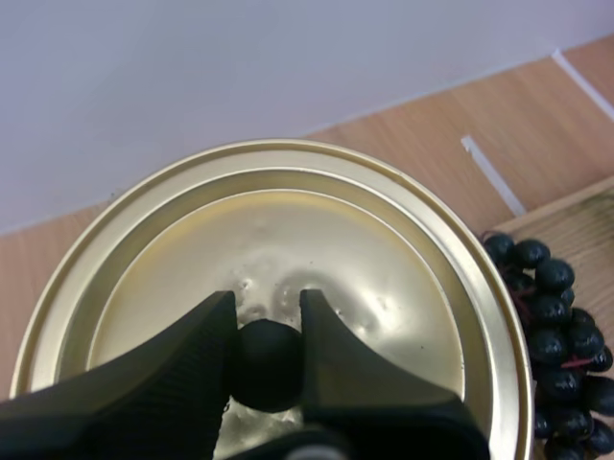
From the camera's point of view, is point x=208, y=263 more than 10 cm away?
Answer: Yes
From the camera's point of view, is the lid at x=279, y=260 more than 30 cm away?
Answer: No
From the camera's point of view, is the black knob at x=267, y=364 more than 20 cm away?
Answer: No
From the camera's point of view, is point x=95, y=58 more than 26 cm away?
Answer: No
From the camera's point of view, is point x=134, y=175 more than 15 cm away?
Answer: Yes
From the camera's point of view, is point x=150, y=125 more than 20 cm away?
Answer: Yes
